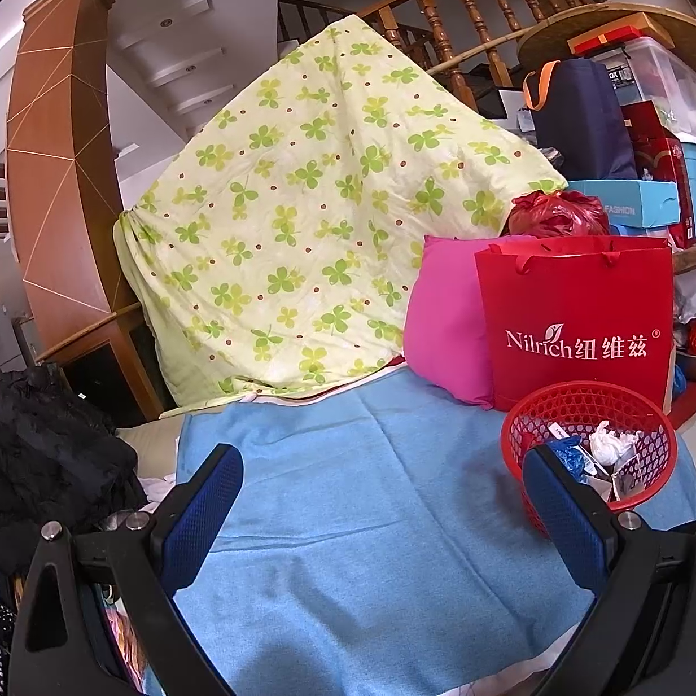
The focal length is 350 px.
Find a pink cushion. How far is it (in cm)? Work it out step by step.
Location: (445, 342)
Edges: (441, 386), (478, 239)
Span in the image = sqrt((478 - 441)^2 + (386 - 239)^2) = 152 px
True span ≈ 34.9 cm
Depth = focal length * true span / span in the image = 350 * 34.9 / 152 = 80.4 cm
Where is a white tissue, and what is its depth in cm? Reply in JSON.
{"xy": [608, 445], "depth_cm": 39.5}
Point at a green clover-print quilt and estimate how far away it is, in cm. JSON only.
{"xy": [272, 253], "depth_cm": 113.6}
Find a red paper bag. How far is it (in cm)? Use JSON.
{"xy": [570, 307], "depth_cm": 45.8}
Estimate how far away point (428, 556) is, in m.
0.41
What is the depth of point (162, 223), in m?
1.02
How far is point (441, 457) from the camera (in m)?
0.60
